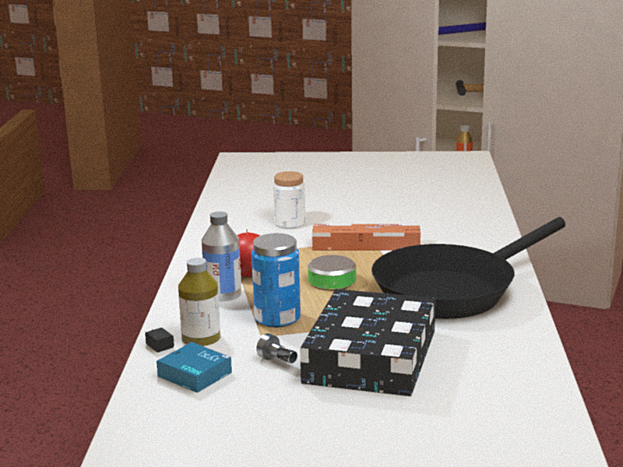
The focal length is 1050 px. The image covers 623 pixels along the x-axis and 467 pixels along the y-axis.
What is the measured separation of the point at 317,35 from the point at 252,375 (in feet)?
12.483

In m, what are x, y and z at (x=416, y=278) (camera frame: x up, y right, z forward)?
(-0.079, 0.184, 1.846)

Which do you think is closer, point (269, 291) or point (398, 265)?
point (269, 291)

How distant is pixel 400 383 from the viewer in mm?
1470

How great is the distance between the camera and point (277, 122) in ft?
17.732

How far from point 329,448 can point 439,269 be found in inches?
23.55

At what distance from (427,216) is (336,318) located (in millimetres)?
624

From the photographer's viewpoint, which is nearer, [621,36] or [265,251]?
[265,251]

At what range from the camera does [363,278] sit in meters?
1.861

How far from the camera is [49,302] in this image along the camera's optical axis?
342.2 cm

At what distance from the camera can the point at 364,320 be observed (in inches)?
61.79

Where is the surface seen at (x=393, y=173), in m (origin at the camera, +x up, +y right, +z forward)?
(0.139, 0.189, 2.416)

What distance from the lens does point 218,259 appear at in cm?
175.4

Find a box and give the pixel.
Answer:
(369,342)

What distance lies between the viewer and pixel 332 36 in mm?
5128

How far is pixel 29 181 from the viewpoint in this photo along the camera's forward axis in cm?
425.7

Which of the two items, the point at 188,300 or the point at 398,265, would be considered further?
the point at 398,265

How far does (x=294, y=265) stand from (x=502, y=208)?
0.678 m
